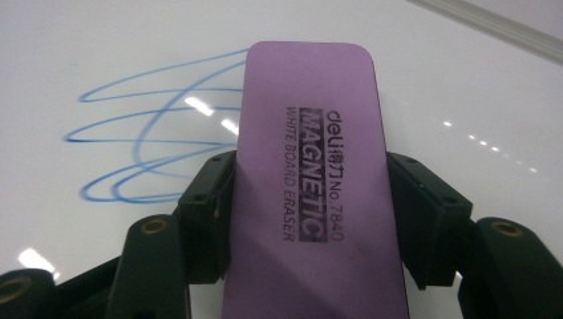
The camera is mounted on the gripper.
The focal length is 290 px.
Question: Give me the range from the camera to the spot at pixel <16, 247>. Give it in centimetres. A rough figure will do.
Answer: About 11 cm.

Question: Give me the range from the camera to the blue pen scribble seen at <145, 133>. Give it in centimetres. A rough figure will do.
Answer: About 13 cm.

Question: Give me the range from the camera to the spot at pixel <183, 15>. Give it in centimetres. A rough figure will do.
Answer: About 16 cm.

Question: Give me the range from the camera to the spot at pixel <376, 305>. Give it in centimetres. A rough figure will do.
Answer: About 7 cm.

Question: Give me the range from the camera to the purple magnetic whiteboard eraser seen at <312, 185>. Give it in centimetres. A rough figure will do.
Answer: About 8 cm.

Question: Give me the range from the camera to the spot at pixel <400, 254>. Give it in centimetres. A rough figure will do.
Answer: About 8 cm.

